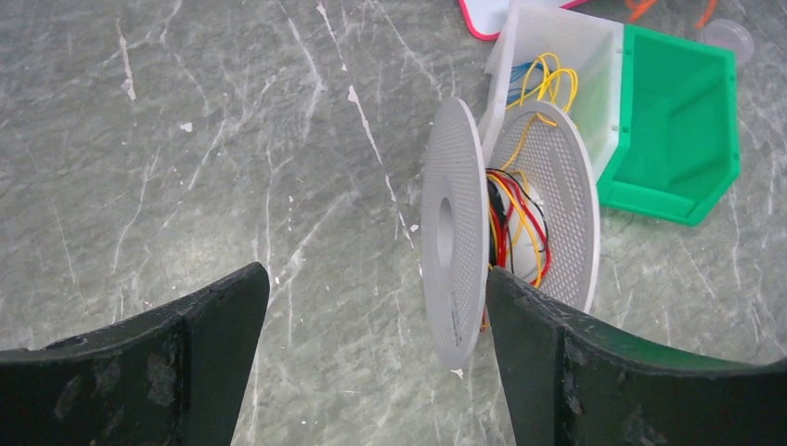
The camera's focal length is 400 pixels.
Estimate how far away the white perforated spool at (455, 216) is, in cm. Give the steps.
Actual size ≈ 18.0 cm
Edge pixels: (455, 98), (455, 368)
Size in pixels = 368 - 98 = 270 px
Depth = focal length × actual size / size in pixels = 400 × 18.0 / 270 = 26.7 cm
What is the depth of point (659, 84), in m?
0.460
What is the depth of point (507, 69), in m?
0.381
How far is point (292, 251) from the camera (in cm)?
39.5
